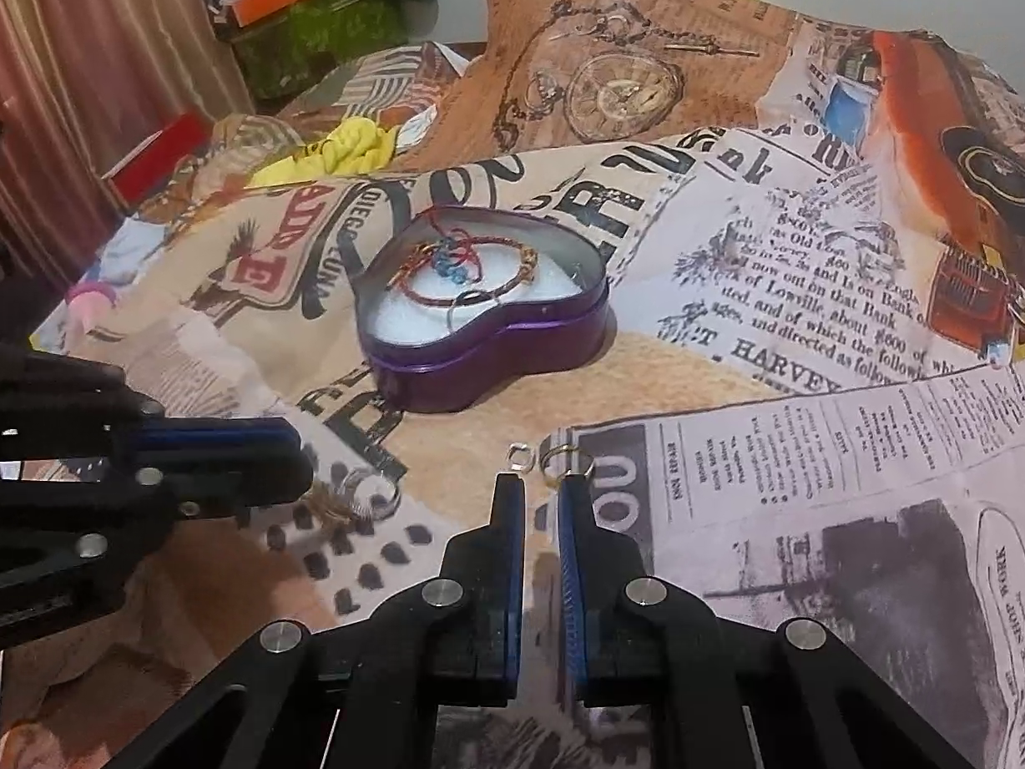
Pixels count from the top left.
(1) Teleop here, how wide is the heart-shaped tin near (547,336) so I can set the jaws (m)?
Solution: 0.101 meters
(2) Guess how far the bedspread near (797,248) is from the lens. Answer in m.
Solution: 0.227 meters
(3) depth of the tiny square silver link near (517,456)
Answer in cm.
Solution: 18.2 centimeters
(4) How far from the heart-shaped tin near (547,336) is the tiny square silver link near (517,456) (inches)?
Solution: 1.8 inches
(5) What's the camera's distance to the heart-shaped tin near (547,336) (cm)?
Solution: 19.3 centimeters
